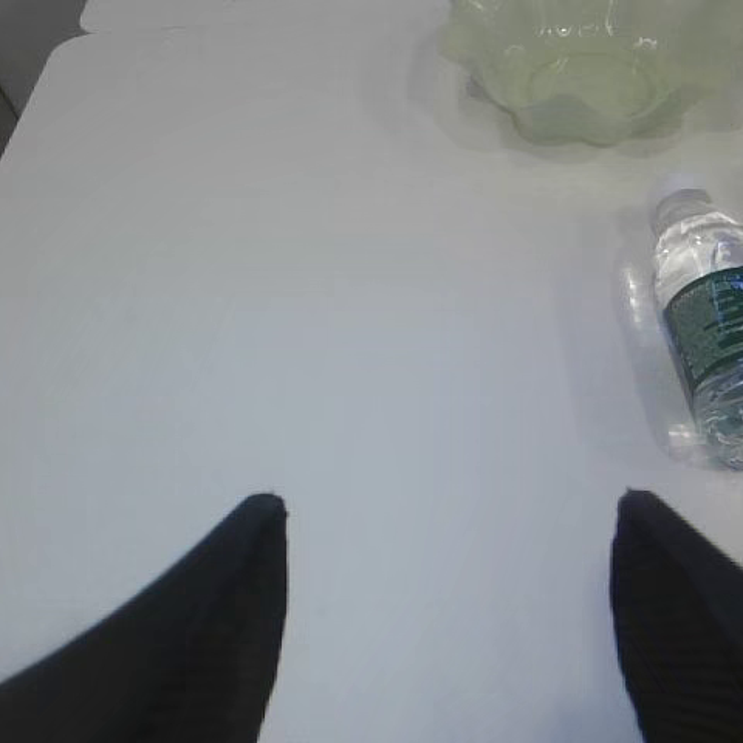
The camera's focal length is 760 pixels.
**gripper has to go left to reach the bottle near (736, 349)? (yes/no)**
No

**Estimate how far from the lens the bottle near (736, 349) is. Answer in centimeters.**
The camera is separated from the bottle near (736, 349) by 35.0 cm.

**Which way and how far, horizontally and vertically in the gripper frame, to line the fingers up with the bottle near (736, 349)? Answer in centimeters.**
The alignment correction needed for the bottle near (736, 349) in the tool frame is 13.4 cm to the right and 5.4 cm down.

